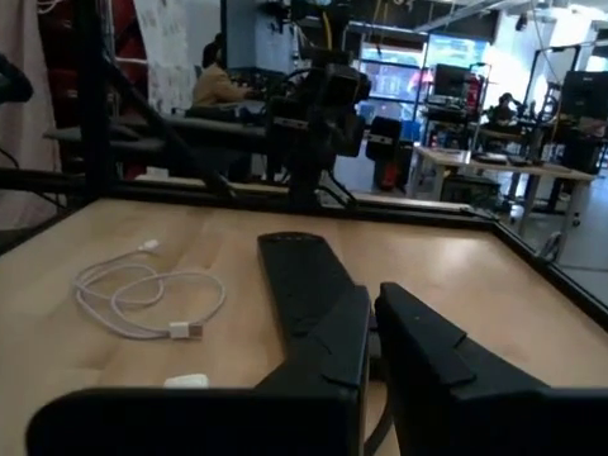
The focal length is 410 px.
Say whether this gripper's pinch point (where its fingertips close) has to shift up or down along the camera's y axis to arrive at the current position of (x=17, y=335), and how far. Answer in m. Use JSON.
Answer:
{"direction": "down", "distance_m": 0.074}

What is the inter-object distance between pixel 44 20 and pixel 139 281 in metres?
2.345

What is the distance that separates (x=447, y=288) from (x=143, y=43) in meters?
2.953

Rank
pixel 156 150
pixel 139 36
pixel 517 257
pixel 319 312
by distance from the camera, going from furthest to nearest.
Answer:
pixel 139 36 > pixel 156 150 > pixel 517 257 > pixel 319 312

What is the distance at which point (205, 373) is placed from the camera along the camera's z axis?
340 millimetres

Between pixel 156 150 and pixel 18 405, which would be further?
pixel 156 150

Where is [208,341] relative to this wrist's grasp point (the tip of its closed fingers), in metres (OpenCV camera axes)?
(-0.105, 0.086, 0.276)

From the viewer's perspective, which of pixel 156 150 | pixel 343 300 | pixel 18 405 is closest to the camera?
pixel 343 300

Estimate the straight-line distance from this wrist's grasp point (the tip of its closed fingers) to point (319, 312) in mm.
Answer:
308

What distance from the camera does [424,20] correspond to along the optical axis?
528.1 cm

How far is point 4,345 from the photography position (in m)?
0.354

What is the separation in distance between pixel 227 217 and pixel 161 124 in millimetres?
217

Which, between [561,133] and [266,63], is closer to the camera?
[266,63]

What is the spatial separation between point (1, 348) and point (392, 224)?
60.7 cm

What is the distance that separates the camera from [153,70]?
9.760 feet

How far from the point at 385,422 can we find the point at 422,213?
589 mm

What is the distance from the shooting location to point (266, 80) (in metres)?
1.393

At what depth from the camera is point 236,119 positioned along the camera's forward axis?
1370 mm

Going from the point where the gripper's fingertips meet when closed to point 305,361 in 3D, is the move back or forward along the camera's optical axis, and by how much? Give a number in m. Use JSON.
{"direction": "back", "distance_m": 0.044}

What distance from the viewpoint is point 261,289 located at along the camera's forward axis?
0.493m

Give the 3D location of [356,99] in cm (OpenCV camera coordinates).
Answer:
(7.5, -18.2, 57.9)

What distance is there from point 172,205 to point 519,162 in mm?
3379

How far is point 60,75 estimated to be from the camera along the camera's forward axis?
7.639ft

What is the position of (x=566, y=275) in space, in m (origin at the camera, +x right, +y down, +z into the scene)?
(0.383, 0.069, 0.570)

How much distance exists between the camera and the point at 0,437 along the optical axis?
0.882 ft

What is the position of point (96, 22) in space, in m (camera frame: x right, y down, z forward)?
(-0.317, -0.316, 0.650)

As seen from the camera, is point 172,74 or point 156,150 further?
point 172,74
